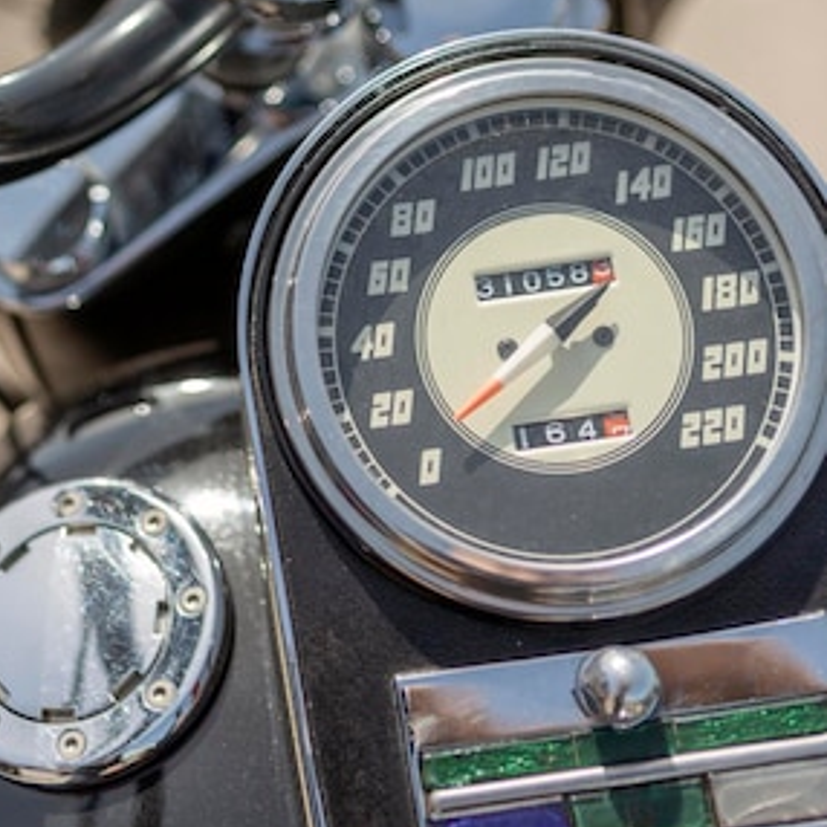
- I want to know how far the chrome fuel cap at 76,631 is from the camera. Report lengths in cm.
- The camera is 86.3 centimetres from the chrome fuel cap at 76,631.
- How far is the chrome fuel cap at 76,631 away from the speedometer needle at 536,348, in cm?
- That's roughly 13.8 centimetres.
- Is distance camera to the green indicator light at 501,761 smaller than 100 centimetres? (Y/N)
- Y
